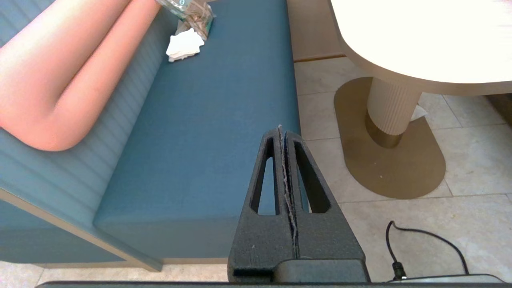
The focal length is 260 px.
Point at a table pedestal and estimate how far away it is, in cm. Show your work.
Pixel: (392, 151)
Edge pixels: (343, 153), (427, 124)
Apparent size = √((427 − 343)² + (153 − 124)²) = 89 px
Real size ≈ 41.2 cm
Distance from the camera = focal length × real size ÷ apparent size = 260 × 41.2 ÷ 89 = 120.4 cm
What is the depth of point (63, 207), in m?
0.575
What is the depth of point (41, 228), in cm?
64.7
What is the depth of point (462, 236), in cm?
89.0
